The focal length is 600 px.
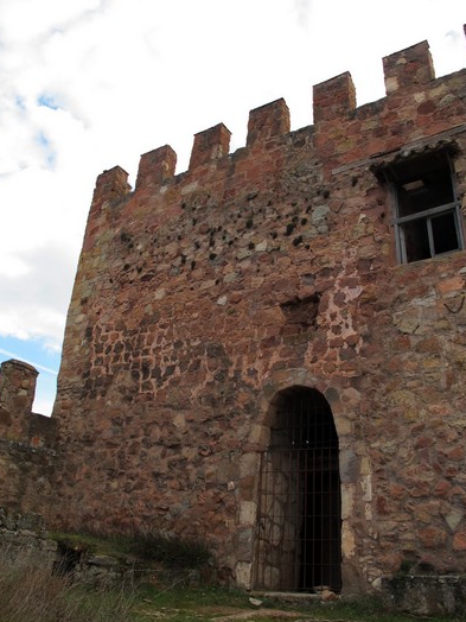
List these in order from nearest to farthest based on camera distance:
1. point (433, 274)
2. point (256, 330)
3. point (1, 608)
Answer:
1. point (1, 608)
2. point (433, 274)
3. point (256, 330)

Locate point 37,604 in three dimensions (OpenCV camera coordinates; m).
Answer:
(-1.28, 1.91, 3.93)

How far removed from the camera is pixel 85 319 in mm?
10841

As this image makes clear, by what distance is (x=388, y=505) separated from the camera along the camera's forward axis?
21.4ft

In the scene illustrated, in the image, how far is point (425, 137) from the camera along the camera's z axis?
311 inches

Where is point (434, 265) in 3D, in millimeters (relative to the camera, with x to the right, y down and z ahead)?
(2426, -550, 7175)

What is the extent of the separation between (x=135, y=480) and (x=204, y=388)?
170cm

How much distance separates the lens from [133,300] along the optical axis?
10246 mm

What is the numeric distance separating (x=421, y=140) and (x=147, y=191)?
17.1ft

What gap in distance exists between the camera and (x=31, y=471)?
31.2 feet

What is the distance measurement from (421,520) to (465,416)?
1.19 metres

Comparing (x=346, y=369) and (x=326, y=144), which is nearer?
(x=346, y=369)

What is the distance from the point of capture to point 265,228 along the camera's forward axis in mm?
9056

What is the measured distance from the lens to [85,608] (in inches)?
168

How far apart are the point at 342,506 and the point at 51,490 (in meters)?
5.14

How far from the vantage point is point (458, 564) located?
590 cm

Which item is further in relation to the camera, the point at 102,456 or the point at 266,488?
the point at 102,456

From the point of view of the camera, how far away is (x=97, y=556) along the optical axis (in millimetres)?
7254

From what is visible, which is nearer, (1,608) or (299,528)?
(1,608)

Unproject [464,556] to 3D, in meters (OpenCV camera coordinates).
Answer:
(2.27, 2.40, 5.90)

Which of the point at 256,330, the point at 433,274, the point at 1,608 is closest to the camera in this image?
the point at 1,608

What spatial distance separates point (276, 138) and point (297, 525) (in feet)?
19.1

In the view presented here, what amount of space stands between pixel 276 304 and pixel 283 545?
3172 mm
